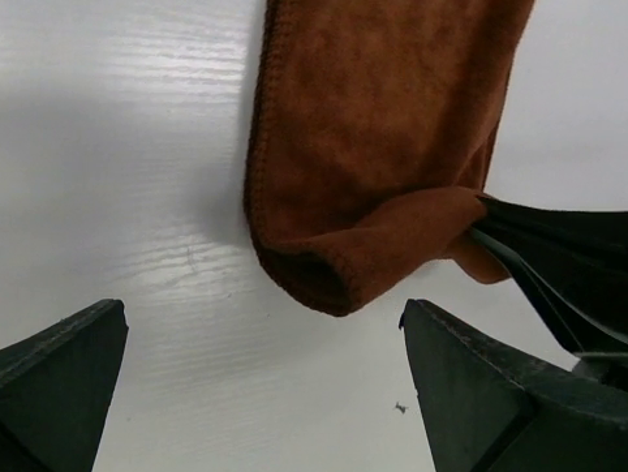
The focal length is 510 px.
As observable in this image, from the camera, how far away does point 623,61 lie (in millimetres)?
383

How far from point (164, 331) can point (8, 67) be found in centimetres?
12.3

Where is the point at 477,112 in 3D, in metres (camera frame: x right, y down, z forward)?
(0.092, -0.069, 0.295)

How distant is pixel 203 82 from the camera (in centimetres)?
21.5

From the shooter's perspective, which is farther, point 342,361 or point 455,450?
point 342,361

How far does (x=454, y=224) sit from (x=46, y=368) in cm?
16.6

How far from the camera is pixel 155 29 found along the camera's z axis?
20.0cm

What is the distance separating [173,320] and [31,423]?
13.9 cm

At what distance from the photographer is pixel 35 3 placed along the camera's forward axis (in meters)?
0.175

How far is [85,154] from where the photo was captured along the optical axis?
194 mm

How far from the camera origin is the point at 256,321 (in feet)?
0.836

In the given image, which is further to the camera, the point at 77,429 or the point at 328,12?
the point at 328,12

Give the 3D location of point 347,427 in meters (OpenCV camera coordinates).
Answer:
(0.020, 0.116, 0.307)

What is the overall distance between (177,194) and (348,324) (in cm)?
12.6

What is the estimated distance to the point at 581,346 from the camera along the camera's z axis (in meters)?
0.202

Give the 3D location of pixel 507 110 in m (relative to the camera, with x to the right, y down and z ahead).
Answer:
(0.119, -0.078, 0.324)

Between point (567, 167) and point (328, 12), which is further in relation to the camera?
point (567, 167)

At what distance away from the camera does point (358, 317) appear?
293mm

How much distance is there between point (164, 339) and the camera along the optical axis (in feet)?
0.752

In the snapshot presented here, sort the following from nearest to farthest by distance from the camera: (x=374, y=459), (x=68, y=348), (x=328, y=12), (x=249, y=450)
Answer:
(x=68, y=348) → (x=328, y=12) → (x=249, y=450) → (x=374, y=459)

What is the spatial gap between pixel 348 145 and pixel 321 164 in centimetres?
1.8

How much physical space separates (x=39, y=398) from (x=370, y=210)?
19.9 cm

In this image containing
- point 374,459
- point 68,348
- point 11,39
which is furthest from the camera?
point 374,459
